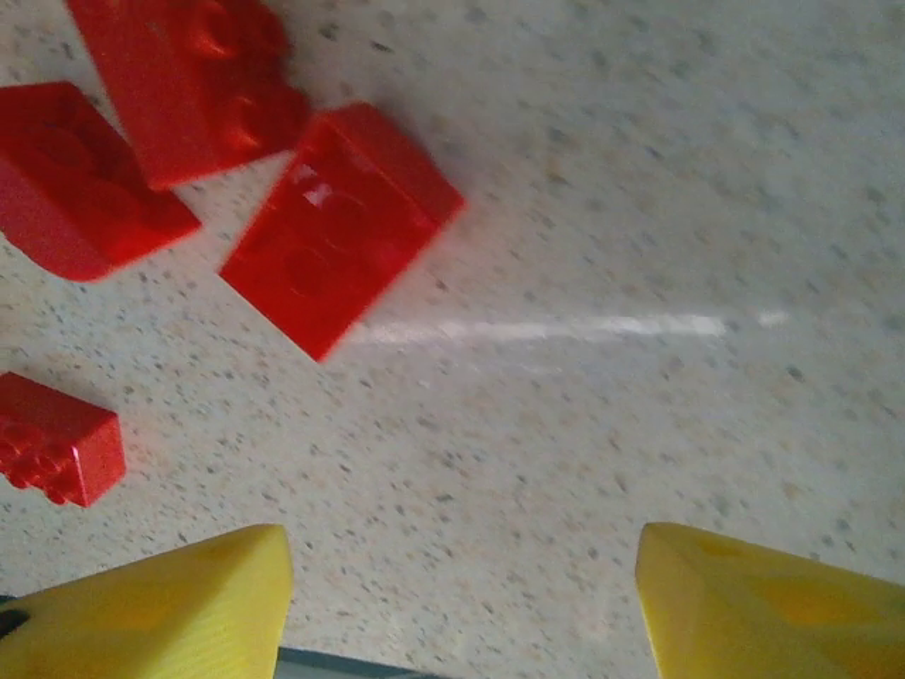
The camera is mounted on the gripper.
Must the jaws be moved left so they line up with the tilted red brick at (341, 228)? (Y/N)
Y
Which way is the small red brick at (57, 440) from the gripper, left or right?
Left, no doubt.
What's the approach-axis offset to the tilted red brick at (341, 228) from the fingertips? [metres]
Something like 0.044 m.
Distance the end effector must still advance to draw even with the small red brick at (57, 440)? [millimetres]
Looks like 83 mm.
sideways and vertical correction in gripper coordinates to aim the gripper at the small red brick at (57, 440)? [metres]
The gripper should go 0.136 m to the left and 0.039 m down.
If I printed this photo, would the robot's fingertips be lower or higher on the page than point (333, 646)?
The robot's fingertips are higher in the photo.
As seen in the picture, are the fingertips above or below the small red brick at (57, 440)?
In the picture, the fingertips are below the small red brick at (57, 440).
